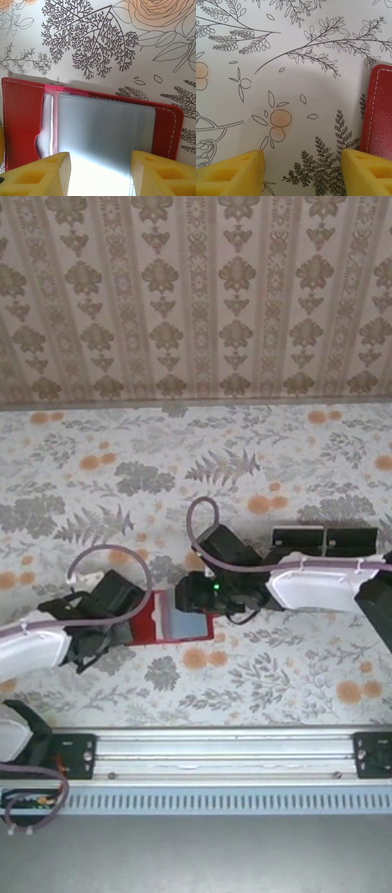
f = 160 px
When the flowered table @ [291, 61] and the point at [354, 160] are compared by camera distance, the farther is the flowered table @ [291, 61].
The range from the camera to the point at [232, 78] is ten centimetres.
The point at [271, 117] lies at roughly ten centimetres from the camera.
The depth at the point at [212, 142] is ten centimetres.
The range from the camera to the point at [261, 96] is ten centimetres.
